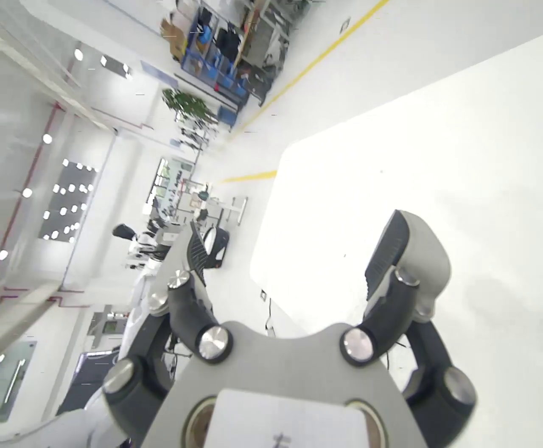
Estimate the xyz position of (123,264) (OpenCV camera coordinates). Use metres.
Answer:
(-5.099, 1.698, 5.867)

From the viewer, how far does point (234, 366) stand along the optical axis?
0.176 feet

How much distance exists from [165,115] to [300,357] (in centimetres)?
767.2

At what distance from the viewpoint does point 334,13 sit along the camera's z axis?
2.299 meters

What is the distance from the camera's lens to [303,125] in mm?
2231

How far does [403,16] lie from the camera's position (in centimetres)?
142.0

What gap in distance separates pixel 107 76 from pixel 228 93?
3.533m

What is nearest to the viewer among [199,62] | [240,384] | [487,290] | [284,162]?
[240,384]

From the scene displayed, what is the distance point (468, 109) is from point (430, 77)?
45.75 inches

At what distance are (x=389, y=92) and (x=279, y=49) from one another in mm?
3206

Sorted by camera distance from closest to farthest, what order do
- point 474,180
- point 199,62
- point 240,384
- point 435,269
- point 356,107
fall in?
point 240,384 < point 435,269 < point 474,180 < point 356,107 < point 199,62

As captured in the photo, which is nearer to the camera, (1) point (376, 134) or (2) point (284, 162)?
(1) point (376, 134)

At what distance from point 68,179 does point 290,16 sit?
7190 mm

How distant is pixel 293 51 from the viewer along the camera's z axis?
10.121 feet

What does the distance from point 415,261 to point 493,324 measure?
0.906 ft

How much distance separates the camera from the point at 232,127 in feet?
17.483

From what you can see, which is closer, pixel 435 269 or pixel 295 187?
pixel 435 269

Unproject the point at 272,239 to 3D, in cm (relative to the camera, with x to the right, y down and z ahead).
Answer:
(-6.1, 11.5, 72.9)

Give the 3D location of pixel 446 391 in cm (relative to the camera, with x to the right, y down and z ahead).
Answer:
(4.9, 5.7, 5.9)

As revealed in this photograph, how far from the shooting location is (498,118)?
0.920 ft

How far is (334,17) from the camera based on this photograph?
7.476ft

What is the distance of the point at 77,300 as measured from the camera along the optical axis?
17.775 ft

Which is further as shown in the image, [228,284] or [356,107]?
[228,284]
